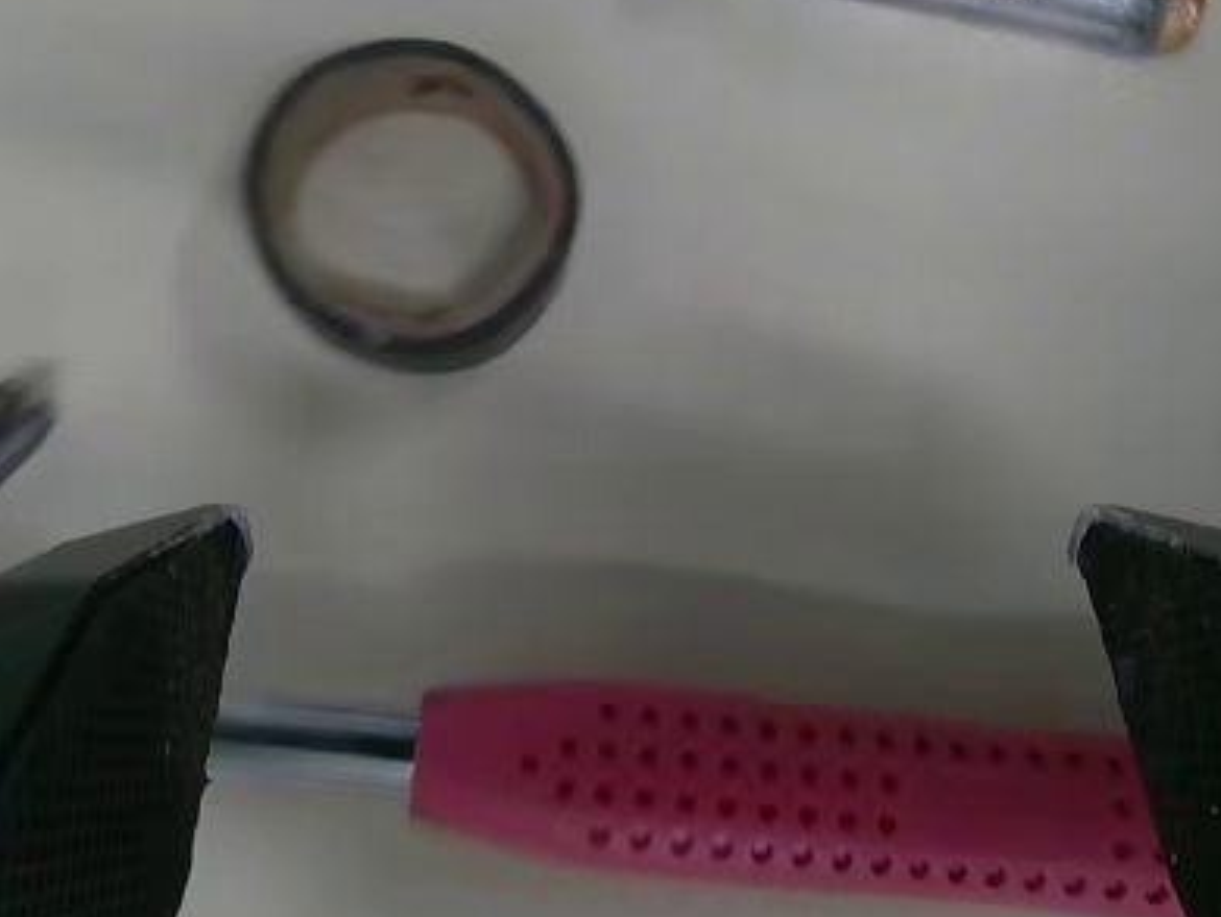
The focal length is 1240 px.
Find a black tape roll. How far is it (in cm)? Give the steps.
Location: (405, 76)
Endpoints: (258, 126), (557, 276)
Apparent size = sqrt((557 - 258)^2 + (276 - 126)^2) = 335 px
Actual size: about 4.2 cm
Depth = focal length * actual size / apparent size = 1240 * 4.2 / 335 = 15.5 cm
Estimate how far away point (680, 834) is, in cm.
13.3
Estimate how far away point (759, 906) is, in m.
0.14
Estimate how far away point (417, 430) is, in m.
0.15
